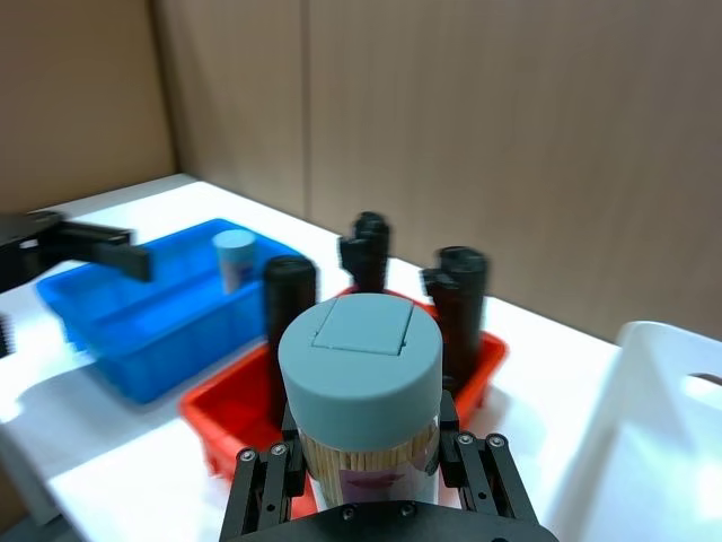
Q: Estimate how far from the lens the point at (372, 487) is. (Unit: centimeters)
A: Approx. 12 centimeters
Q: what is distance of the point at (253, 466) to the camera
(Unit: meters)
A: Approx. 0.13 meters
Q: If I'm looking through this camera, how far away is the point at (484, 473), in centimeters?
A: Approx. 13 centimeters
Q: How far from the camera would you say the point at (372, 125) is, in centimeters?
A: Approx. 63 centimeters
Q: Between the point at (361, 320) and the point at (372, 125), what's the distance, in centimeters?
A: Approx. 54 centimeters
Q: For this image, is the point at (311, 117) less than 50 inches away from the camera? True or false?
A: True
